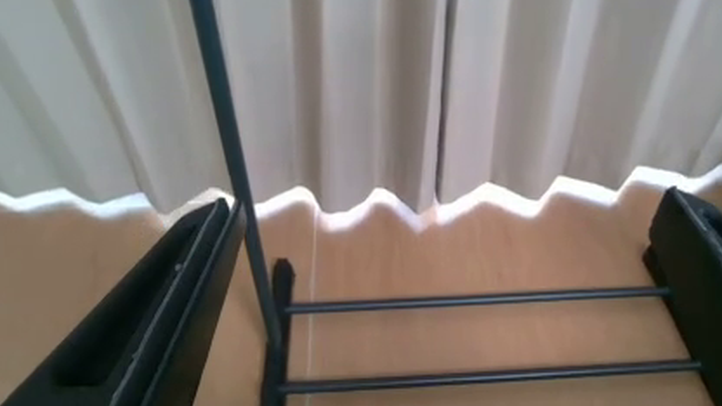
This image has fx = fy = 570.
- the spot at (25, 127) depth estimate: 45.9 inches
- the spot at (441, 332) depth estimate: 39.7 inches
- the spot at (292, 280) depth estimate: 43.4 inches
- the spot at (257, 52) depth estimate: 39.5 inches
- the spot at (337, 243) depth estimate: 46.6 inches
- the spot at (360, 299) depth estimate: 42.2 inches
